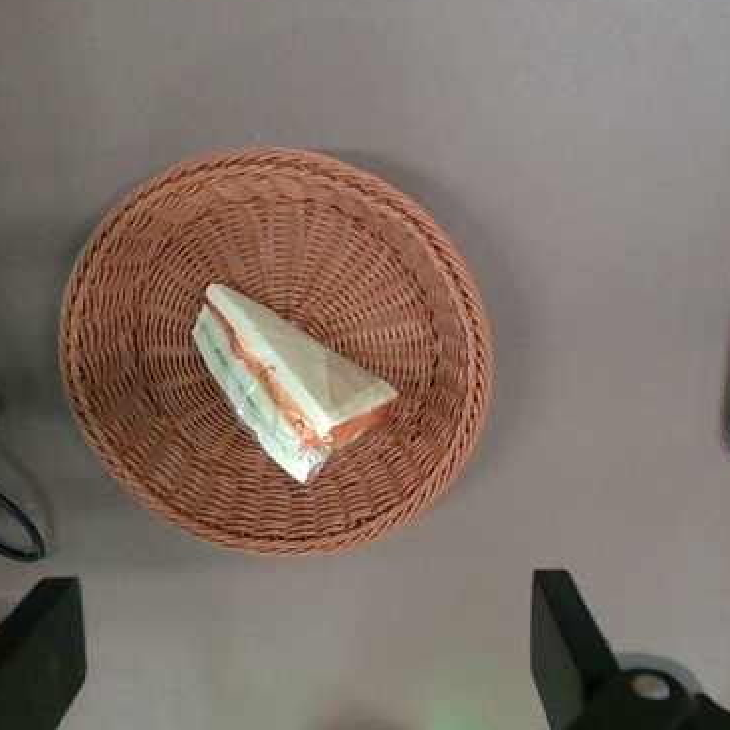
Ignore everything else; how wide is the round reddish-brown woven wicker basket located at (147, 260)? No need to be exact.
12 inches
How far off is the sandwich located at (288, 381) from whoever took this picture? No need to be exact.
19 inches
